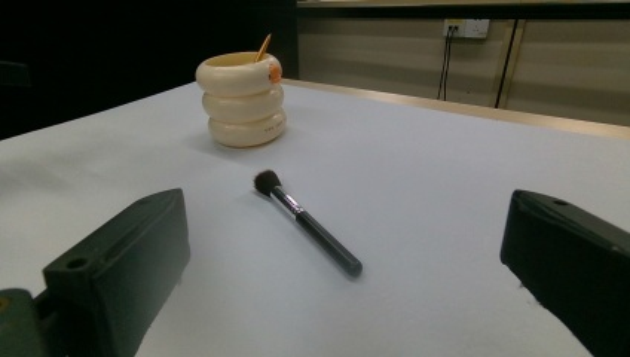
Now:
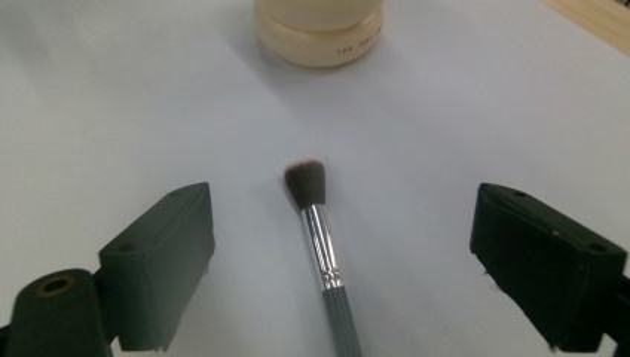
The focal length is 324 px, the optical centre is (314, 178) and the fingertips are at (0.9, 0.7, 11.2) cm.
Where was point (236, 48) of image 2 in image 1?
[200, 149]
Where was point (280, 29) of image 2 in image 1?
[227, 128]
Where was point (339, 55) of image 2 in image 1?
[266, 133]
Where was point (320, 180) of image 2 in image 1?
[274, 176]
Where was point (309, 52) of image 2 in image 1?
[247, 135]
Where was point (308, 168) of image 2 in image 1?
[265, 173]
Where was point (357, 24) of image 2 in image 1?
[271, 115]
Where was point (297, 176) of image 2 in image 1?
[261, 177]
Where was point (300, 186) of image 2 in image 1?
[264, 182]
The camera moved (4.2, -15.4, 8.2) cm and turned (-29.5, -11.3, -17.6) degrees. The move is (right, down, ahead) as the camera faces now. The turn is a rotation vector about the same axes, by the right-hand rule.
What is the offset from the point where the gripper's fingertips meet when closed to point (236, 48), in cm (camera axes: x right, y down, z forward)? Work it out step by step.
Same point in image 1: (200, 149)
Lens distortion: small
With the camera's turn undone = (200, 149) rotated by (29.5, 11.3, 17.6) degrees = (296, -69)
Disparity in y = -69 - 48 = -117 px
Pixels from centre = -69 - 178 = -247 px
Depth = (focal length * move down - pixels from centre * move ahead) / disparity = (324 * (-15.4) - (-247) * 8.2) / (-117) = (-4989.6 - (-2025.4)) / (-117) = -2964.2 / (-117) = 25.3 cm
Right of the camera = (x - centre x) * depth / focal length = (236 - 314) * 25.3 / 324 = -6.1 cm
Down from the camera = (y - centre y) * depth / focal length = (48 - 178) * 25.3 / 324 = -10.2 cm
Offset = (right, down, depth) - fingertips = (-6.1, -10.2, 25.3) - (0.9, 0.7, 11.2) = (-7.0, -10.9, 14.1) cm
Between the fingers? no
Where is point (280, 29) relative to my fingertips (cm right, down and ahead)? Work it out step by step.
Same point in image 1: (227, 128)
Lens distortion: small
With the camera's turn undone = (227, 128) rotated by (29.5, 11.3, 17.6) degrees = (333, -92)
Disparity in y = -92 - 29 = -121 px
Pixels from centre = -92 - 178 = -270 px
Depth = (focal length * move down - pixels from centre * move ahead) / disparity = (324 * (-15.4) - (-270) * 8.2) / (-121) = (-4989.6 - (-2214)) / (-121) = -2775.6 / (-121) = 22.9 cm
Right of the camera = (x - centre x) * depth / focal length = (280 - 314) * 22.9 / 324 = -2.4 cm
Down from the camera = (y - centre y) * depth / focal length = (29 - 178) * 22.9 / 324 = -10.5 cm
Offset = (right, down, depth) - fingertips = (-2.4, -10.5, 22.9) - (0.9, 0.7, 11.2) = (-3.3, -11.2, 11.7) cm
Between the fingers? no
